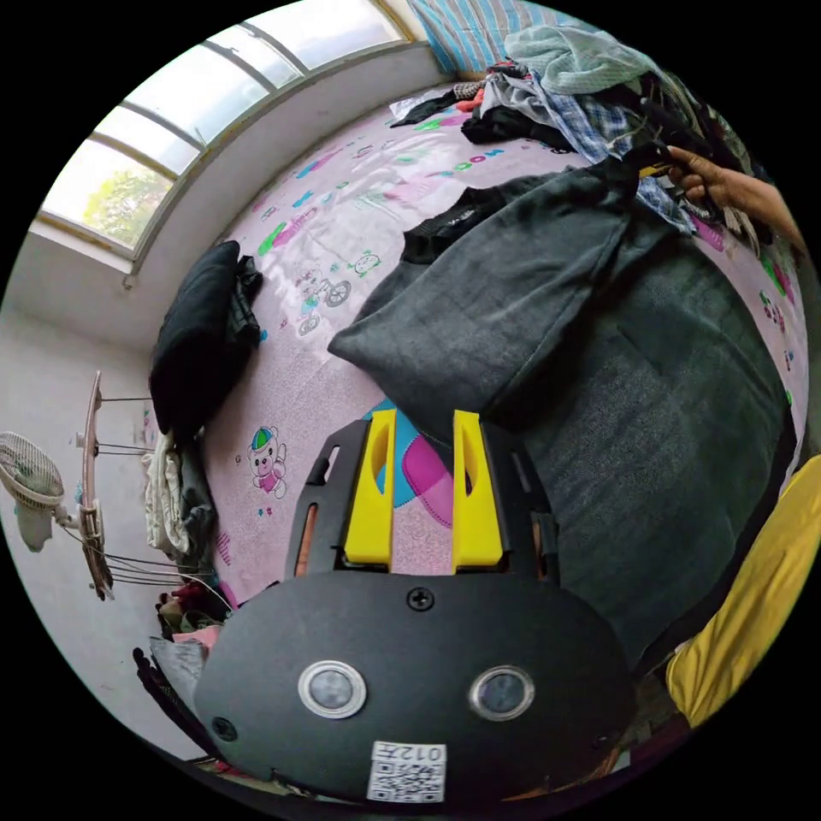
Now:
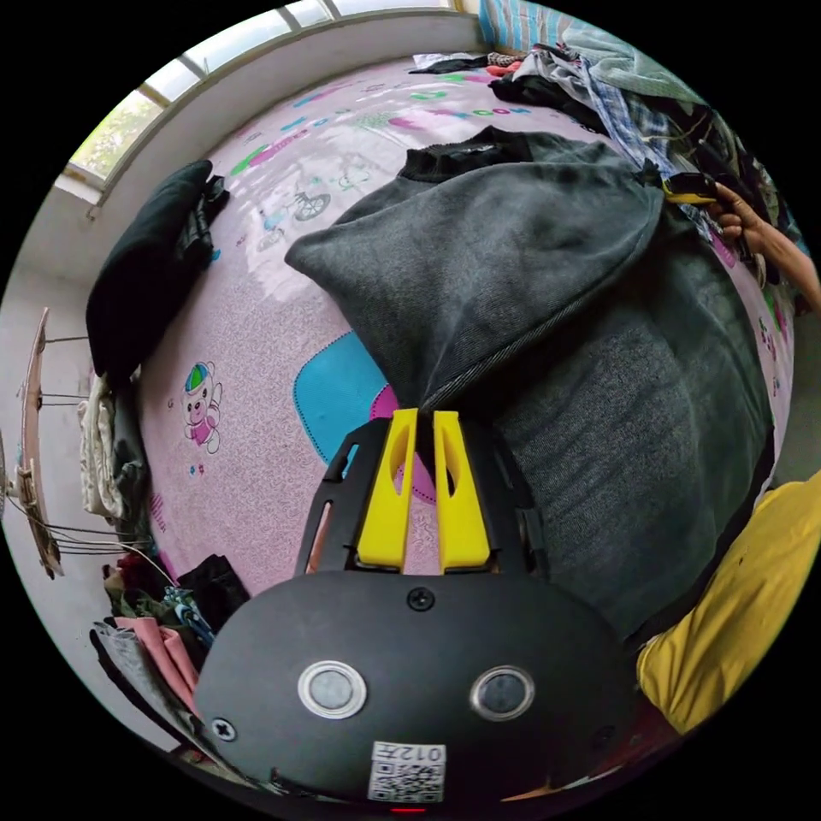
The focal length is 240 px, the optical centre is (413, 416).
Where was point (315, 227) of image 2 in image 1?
[345, 317]
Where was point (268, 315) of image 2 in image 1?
[318, 389]
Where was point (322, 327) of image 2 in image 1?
[361, 399]
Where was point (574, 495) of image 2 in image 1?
[569, 514]
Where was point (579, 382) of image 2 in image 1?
[563, 421]
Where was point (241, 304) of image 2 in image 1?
[294, 380]
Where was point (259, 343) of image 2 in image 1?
[313, 412]
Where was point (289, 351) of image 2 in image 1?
[338, 418]
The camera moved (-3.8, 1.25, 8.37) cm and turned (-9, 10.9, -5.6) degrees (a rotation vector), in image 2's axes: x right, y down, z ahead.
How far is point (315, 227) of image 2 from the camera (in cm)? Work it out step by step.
In image 1: (345, 317)
Lens distortion: too large to triangulate
Estimated depth: about 29.8 cm
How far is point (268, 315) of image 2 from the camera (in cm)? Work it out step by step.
In image 1: (318, 389)
Lens distortion: too large to triangulate
Estimated depth: about 29.9 cm
